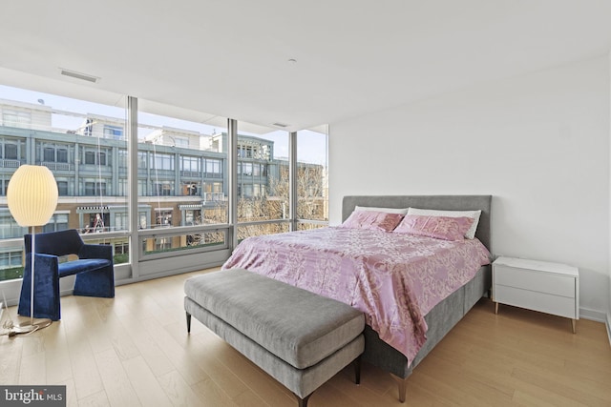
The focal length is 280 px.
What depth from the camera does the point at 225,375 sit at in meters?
1.81

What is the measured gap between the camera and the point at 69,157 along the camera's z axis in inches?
133

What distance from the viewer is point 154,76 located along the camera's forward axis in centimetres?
303

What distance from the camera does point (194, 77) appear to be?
120 inches

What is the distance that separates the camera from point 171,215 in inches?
164

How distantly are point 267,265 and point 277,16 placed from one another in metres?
2.02

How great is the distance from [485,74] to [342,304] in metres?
2.90

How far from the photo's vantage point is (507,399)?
5.19 feet

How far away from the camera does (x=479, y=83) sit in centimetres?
322

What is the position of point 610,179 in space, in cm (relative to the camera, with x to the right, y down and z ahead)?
(271, -21, 246)

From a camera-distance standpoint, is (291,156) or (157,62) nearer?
(157,62)

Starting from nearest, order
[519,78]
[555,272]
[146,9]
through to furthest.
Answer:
[146,9], [555,272], [519,78]

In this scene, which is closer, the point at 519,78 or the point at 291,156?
the point at 519,78

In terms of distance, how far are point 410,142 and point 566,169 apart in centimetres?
171

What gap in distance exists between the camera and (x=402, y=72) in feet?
9.64

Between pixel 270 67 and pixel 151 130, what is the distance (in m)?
2.25

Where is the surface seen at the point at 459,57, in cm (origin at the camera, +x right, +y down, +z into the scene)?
(145, -137, 260)

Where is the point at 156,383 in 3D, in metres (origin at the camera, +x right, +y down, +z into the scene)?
(-0.93, 1.12, 1.72)

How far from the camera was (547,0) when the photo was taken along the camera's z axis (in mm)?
1843

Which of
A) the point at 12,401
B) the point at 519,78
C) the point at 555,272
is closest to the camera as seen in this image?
the point at 12,401

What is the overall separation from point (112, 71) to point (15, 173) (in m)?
1.32

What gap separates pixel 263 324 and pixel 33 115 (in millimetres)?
3727
